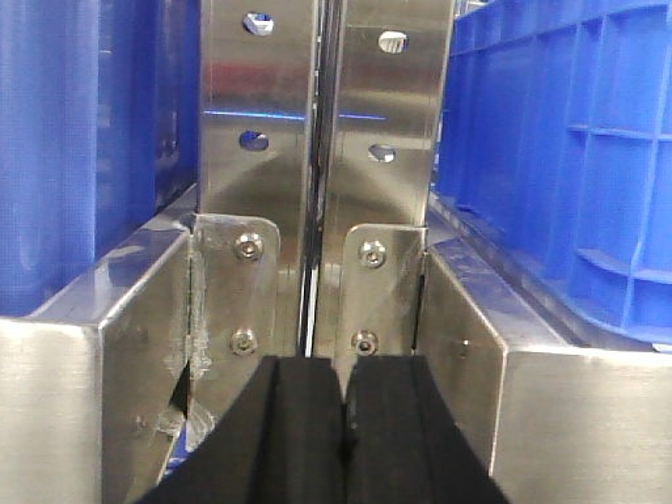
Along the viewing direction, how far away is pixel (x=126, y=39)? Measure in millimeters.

284 mm

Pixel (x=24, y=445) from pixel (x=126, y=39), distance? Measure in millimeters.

178 mm

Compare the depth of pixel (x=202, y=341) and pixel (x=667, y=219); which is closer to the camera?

pixel (x=667, y=219)

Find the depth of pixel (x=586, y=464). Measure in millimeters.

205 mm

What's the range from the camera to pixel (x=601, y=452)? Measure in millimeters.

206 mm

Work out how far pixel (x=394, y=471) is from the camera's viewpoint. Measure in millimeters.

83 mm

